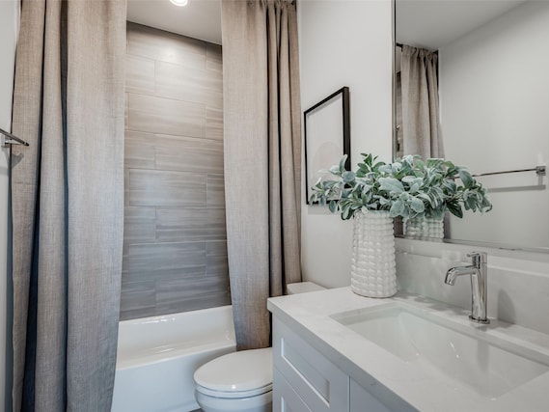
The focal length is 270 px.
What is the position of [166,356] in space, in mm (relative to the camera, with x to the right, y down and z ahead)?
(-598, 830, 1473)

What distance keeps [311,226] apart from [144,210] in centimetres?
124

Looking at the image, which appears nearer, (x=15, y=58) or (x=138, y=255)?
(x=15, y=58)

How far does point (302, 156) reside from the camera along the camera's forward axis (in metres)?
1.79

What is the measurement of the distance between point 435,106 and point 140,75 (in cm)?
199

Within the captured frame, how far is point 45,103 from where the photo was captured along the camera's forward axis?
1.21 m

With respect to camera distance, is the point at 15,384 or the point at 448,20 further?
the point at 15,384

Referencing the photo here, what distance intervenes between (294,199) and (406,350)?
107cm

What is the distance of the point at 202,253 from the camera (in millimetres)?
2172

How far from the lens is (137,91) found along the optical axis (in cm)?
200

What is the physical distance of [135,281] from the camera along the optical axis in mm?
1969

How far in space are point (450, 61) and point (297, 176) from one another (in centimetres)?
100

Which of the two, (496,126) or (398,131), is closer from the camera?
(496,126)

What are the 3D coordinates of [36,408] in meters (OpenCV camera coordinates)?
(-1.03, 0.87, 1.14)

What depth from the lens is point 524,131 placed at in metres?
0.77

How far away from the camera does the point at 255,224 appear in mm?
1618

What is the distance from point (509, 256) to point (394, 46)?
89cm

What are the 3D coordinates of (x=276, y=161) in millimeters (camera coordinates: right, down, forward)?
(10, -282, 1709)

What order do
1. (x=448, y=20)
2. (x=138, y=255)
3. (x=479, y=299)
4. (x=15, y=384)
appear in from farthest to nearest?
(x=138, y=255), (x=15, y=384), (x=448, y=20), (x=479, y=299)

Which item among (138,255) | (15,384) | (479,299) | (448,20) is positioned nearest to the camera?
(479,299)

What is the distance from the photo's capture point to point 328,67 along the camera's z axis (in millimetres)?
1538

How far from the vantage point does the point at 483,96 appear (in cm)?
87

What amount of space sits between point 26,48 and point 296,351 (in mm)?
1709
